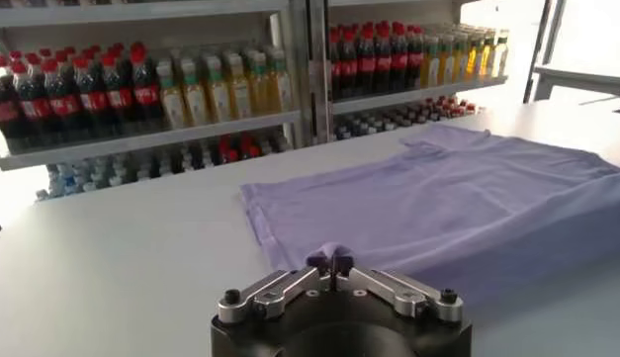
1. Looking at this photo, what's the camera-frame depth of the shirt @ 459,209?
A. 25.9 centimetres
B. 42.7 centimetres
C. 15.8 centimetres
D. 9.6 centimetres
B
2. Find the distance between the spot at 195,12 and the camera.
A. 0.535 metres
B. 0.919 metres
B
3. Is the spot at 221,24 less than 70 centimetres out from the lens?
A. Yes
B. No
B
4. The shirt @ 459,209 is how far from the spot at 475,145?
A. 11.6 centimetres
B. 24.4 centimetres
B
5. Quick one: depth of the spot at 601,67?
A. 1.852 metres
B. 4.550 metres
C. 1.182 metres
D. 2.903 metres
C
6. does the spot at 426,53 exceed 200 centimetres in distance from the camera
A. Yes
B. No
B
